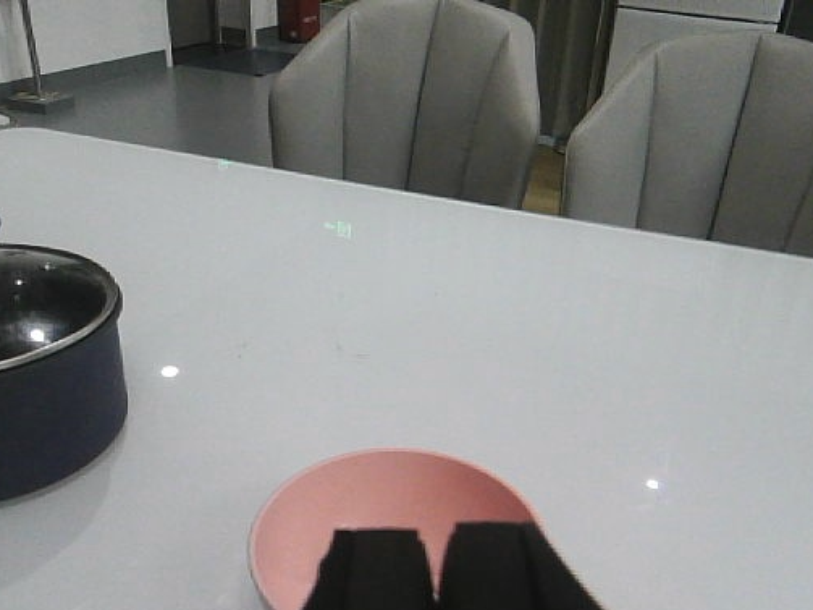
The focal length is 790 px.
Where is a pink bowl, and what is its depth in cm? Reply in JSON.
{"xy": [424, 492], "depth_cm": 42.9}
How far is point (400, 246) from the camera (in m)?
0.82
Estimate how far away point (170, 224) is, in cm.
83.9
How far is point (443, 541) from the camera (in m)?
0.42
